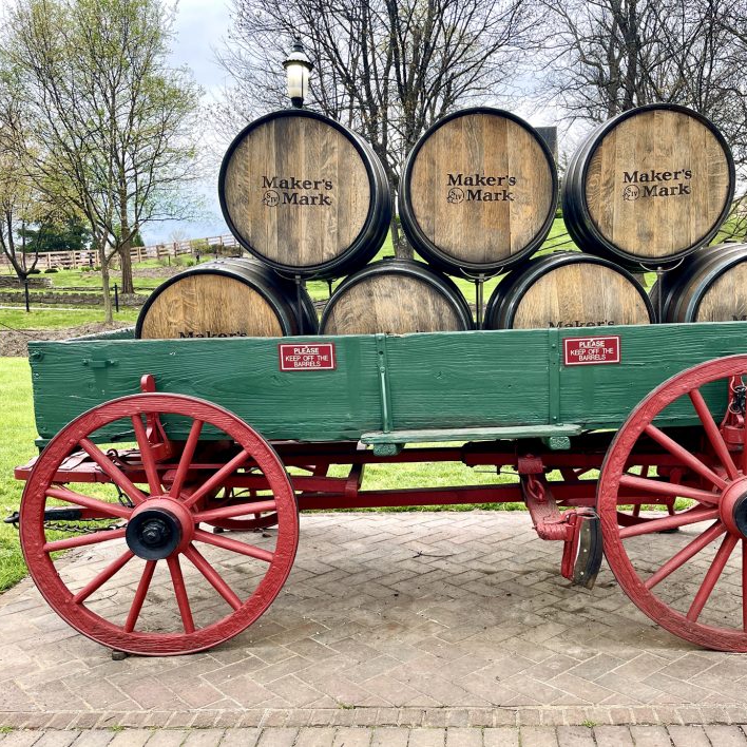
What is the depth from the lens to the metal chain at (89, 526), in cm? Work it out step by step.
Opposite edges: (45, 527), (125, 526)
Actual size across the line of sight ≈ 39.4 cm
Size in pixels = √((125 − 45)² + (527 − 526)²) = 80 px
Focal length ≈ 700 px
Depth = focal length × actual size / size in pixels = 700 × 39.4 / 80 = 344.8 cm
